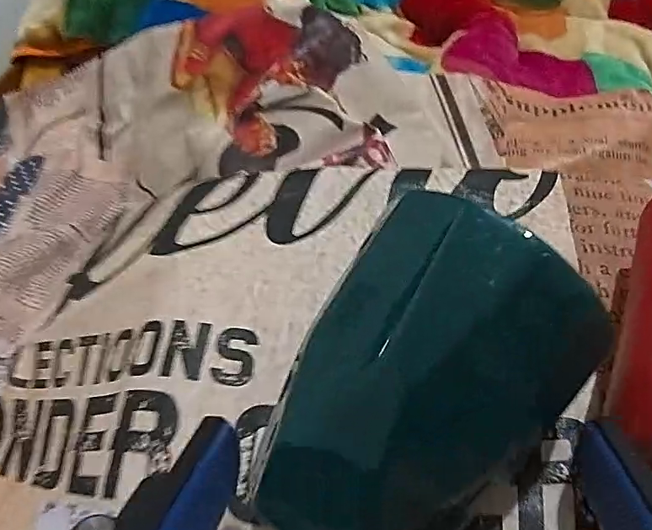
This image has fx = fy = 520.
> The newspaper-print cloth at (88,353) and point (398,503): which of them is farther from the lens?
The newspaper-print cloth at (88,353) is the farther one.
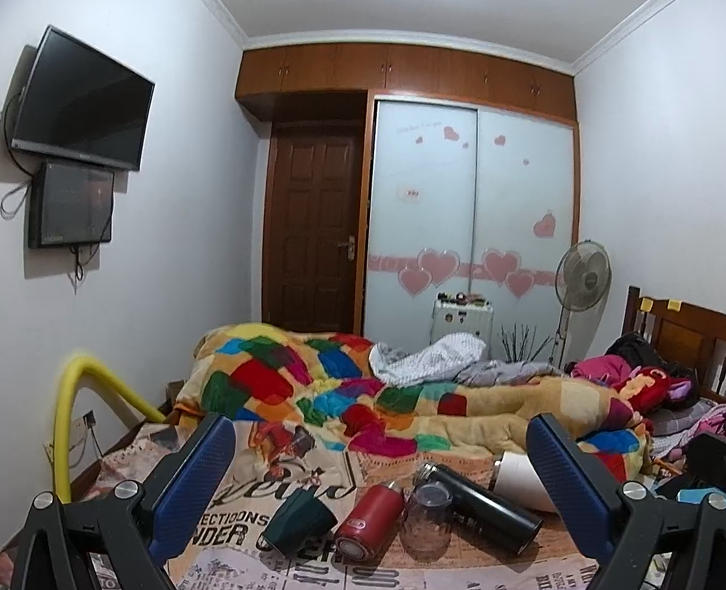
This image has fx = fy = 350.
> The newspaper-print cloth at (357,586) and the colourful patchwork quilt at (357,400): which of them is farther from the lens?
The colourful patchwork quilt is the farther one.
